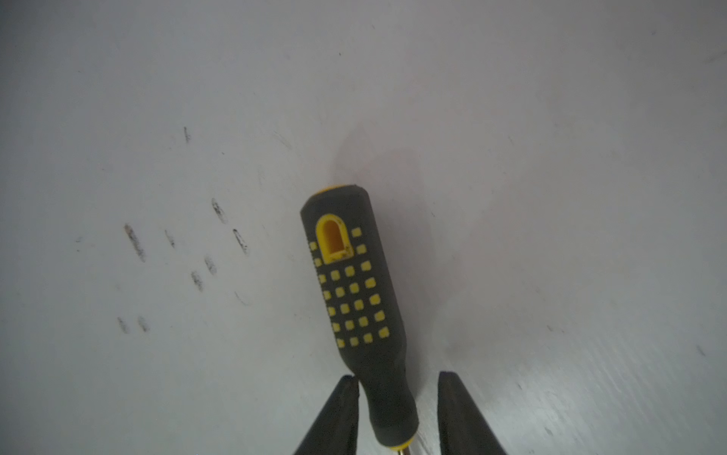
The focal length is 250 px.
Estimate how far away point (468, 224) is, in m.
0.107
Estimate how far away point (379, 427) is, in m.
0.093
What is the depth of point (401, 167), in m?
0.111
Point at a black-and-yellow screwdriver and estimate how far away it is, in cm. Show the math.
Position in the image: (337, 214)
Edge pixels: (332, 329), (399, 311)
Size in pixels = √((399 − 332)² + (329 − 311)²) = 69 px
Real size ≈ 2.4 cm
Depth = focal length × real size ÷ size in pixels = 250 × 2.4 ÷ 69 = 8.7 cm
